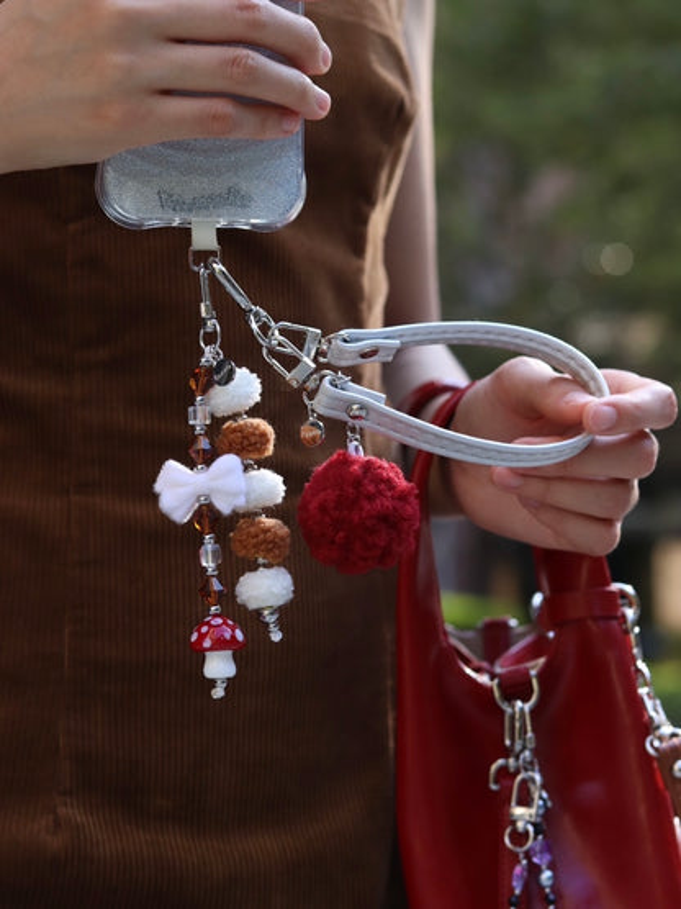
Between the brown pom pom at <261, 539> and the red pom pom at <359, 513>, the distance is 0.037 m.
The vector from the spot at <400, 112> to the phone charm at <230, 495> has a length of 0.225 m.
The camera is separated from the spot at <609, 739> by 0.758 m.
Of the spot at <400, 112> and the white fur bow at <198, 485>, the camera is farther from the spot at <400, 112>.
Along the camera's viewing axis, the red pom pom at <359, 513> is 0.670 m out.
